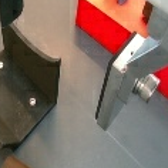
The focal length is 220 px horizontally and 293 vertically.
- depth to the surface at (x=27, y=81): 343 mm
- depth reading for the dark notched fixture seen at (x=9, y=96): 325 mm
- the surface at (x=145, y=145) depth: 334 mm
- the surface at (x=90, y=106) depth value: 351 mm
- 3D distance between the surface at (x=27, y=81) and the dark notched fixture seen at (x=9, y=96): 35 mm
- the surface at (x=162, y=111) camera depth: 368 mm
